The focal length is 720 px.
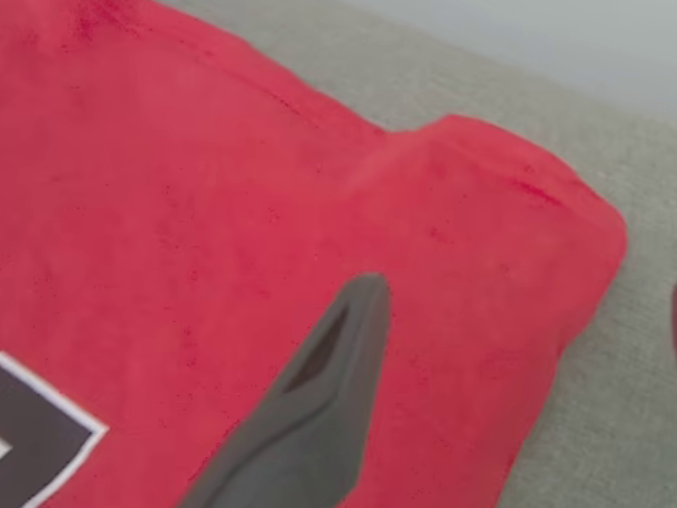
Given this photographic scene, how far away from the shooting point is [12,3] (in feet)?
1.10

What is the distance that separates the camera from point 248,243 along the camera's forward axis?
270 millimetres

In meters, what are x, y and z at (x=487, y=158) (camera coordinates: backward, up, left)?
(-0.275, 0.036, -0.057)

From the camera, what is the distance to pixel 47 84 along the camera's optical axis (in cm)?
31.3

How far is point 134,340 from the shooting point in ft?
0.83

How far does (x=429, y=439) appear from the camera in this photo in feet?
0.74

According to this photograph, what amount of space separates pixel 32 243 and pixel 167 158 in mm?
52

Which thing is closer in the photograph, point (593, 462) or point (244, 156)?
point (593, 462)

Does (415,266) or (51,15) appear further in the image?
(51,15)

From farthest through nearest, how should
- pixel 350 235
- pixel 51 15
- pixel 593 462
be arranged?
pixel 51 15
pixel 350 235
pixel 593 462

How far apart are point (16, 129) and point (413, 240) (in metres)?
0.15

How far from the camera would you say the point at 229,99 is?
0.994ft

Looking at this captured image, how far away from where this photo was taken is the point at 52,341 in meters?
0.26

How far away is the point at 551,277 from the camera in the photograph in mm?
248

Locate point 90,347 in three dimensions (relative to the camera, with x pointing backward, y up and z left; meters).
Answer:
(-0.253, -0.028, 0.074)

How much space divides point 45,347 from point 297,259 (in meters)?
0.08

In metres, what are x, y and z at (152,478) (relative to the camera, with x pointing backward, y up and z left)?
(-0.231, -0.063, 0.050)

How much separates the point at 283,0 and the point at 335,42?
0.122 ft

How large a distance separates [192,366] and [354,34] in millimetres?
163

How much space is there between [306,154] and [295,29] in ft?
0.25

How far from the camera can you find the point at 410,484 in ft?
0.72

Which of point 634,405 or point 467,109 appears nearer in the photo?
point 634,405

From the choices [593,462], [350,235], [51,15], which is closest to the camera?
[593,462]
